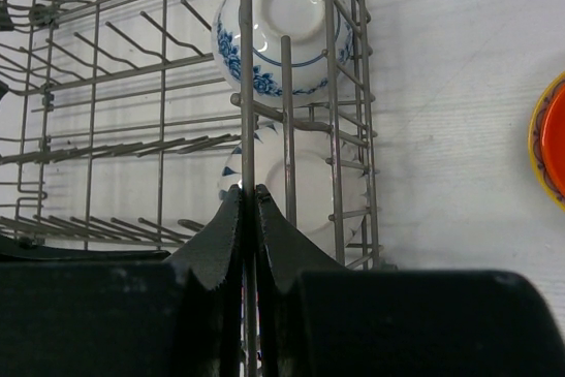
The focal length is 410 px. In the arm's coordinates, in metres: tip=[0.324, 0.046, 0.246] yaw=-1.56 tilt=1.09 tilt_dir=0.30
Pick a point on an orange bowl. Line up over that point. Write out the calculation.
Orange bowl: pixel (555, 162)
Going straight down, the gripper lands at: (375, 189)
Offset right in the picture ≈ 0.115 m
Offset up in the picture ≈ 0.016 m
Picture right, in the arm's axes = (cos(yaw), sin(yaw)) = (cos(-1.56), sin(-1.56)) = (0.011, -1.000)
Picture up, in the arm's axes = (-sin(yaw), cos(yaw)) = (1.000, 0.011)
Move = offset right · picture right + offset up · picture up = 0.115 · (0.011, -1.000) + 0.016 · (1.000, 0.011) = (0.017, -0.115) m
Target = tip + move = (0.324, 0.046) + (0.017, -0.115) = (0.341, -0.069) m
Length of the move = √(0.017² + (-0.115)²) = 0.116 m
Lined up to begin with (within 0.02 m)? 0.116 ≥ 0.02, so no
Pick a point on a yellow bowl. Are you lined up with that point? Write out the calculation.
Yellow bowl: pixel (551, 92)
Going straight down, the gripper lands at: (375, 189)
Offset right in the picture ≈ 0.118 m
Offset up in the picture ≈ 0.061 m
Picture right, in the arm's axes = (cos(yaw), sin(yaw)) = (cos(-1.56), sin(-1.56)) = (0.011, -1.000)
Picture up, in the arm's axes = (-sin(yaw), cos(yaw)) = (1.000, 0.011)
Move = offset right · picture right + offset up · picture up = 0.118 · (0.011, -1.000) + 0.061 · (1.000, 0.011) = (0.062, -0.117) m
Target = tip + move = (0.324, 0.046) + (0.062, -0.117) = (0.386, -0.071) m
Length of the move = √(0.062² + (-0.117)²) = 0.132 m
Lined up (within 0.02 m)? 0.132 ≥ 0.02, so no
